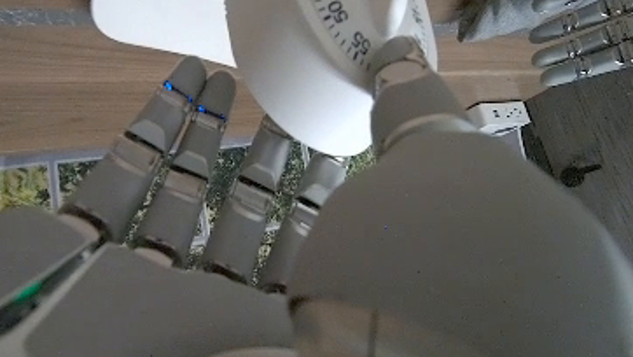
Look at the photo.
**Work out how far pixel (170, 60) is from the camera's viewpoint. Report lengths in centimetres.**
39.1 centimetres.

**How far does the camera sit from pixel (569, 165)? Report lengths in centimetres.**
230.3 centimetres.

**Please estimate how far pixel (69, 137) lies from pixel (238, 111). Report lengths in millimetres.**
232 millimetres.

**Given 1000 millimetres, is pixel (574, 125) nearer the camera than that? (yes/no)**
No.

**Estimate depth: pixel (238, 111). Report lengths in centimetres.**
55.2 centimetres.

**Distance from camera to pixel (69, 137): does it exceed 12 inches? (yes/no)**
Yes.

